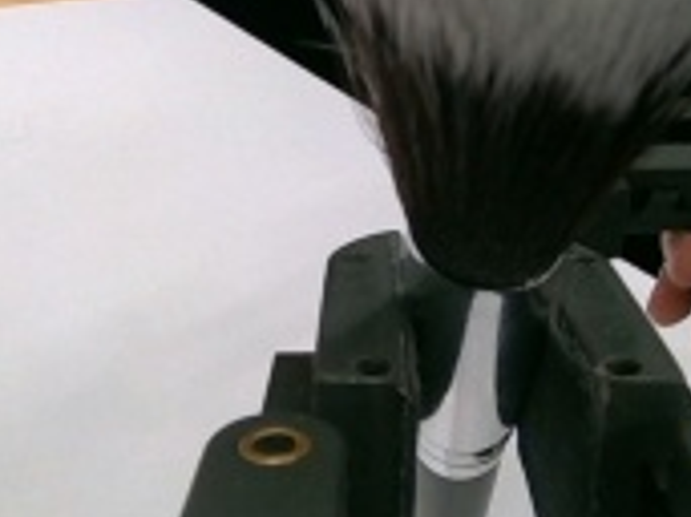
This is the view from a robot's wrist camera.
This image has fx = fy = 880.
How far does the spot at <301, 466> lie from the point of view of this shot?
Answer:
Somewhere near 69 millimeters.
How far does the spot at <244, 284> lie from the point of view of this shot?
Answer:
Somewhere near 364 millimeters.
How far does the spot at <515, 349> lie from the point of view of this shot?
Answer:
Somewhere near 89 millimeters.
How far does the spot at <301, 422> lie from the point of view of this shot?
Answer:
Somewhere near 74 millimeters.
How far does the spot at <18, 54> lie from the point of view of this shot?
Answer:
Somewhere near 456 millimeters.
